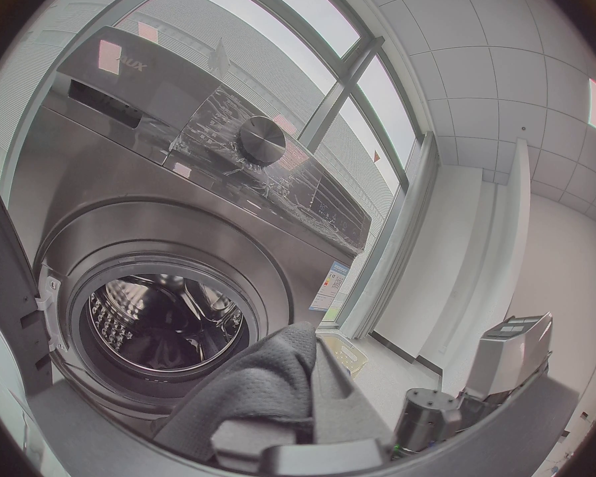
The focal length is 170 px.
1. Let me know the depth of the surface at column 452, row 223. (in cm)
183.9 cm, roughly.
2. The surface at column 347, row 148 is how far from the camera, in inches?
50.1 in or so.
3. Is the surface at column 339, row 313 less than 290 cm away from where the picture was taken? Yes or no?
yes
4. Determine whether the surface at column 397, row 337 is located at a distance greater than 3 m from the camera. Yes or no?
no
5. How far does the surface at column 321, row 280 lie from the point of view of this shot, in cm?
Roughly 32.3 cm from the viewpoint.
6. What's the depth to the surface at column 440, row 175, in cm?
Looks like 210.7 cm.
